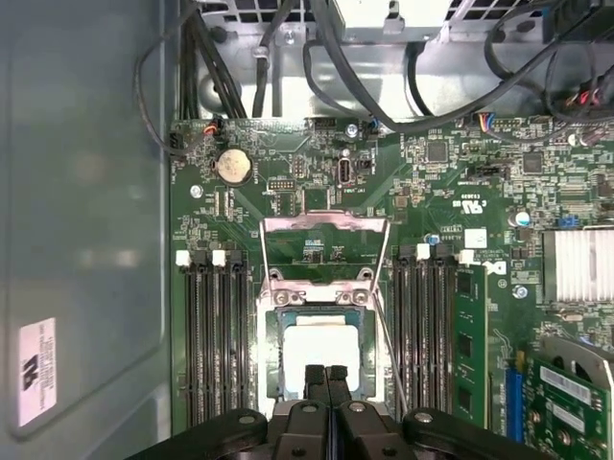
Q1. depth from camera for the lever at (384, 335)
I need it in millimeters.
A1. around 226 millimeters

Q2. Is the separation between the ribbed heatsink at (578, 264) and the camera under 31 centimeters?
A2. yes

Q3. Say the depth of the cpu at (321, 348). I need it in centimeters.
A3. around 21.9 centimeters

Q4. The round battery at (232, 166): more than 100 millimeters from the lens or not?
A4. yes

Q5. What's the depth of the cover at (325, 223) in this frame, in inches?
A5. around 9.1 inches

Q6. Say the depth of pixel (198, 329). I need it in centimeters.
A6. around 22.8 centimeters

